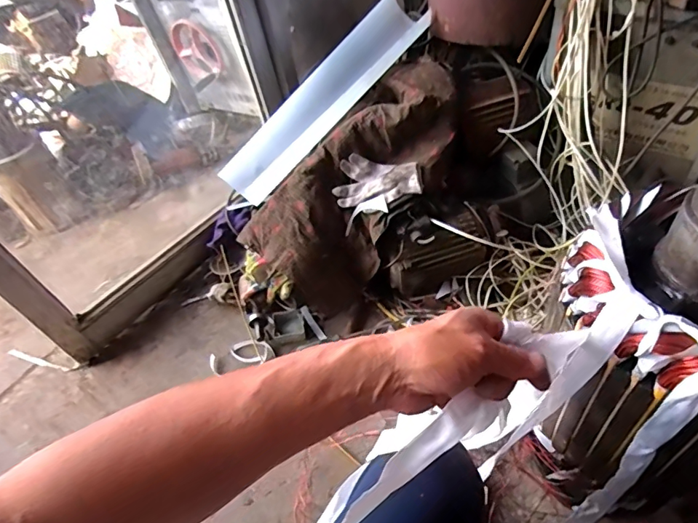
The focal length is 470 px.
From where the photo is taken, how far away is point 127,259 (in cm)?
140.9

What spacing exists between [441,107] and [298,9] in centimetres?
50.7

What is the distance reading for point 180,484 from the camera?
31.4 centimetres

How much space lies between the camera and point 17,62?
2377 mm

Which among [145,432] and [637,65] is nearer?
[145,432]

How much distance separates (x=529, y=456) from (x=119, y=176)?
103.2cm

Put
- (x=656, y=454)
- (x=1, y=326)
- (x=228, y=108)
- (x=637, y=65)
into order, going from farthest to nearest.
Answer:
(x=228, y=108) → (x=1, y=326) → (x=637, y=65) → (x=656, y=454)

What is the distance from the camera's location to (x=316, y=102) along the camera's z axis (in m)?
1.132

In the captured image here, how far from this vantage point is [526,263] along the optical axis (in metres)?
1.106

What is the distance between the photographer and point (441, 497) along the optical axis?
42.2 centimetres

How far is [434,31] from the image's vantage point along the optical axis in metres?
1.149

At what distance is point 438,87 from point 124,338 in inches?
37.50

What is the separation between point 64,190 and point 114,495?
0.872 metres

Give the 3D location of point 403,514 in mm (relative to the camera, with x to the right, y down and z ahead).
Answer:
(49, 221, 404)

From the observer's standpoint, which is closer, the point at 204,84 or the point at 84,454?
the point at 84,454

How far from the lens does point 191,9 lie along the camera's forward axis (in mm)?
1401

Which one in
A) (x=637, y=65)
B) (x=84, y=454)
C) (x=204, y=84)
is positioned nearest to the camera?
(x=84, y=454)

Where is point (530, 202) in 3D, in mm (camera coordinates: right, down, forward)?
(459, -149, 1138)

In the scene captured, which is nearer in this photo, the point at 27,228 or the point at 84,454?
the point at 84,454

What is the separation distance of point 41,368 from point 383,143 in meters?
0.956

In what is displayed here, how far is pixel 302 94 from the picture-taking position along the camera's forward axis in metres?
1.118

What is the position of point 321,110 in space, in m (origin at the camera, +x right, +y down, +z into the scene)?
(-0.059, -0.348, 1.096)

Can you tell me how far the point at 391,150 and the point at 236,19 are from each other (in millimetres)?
480
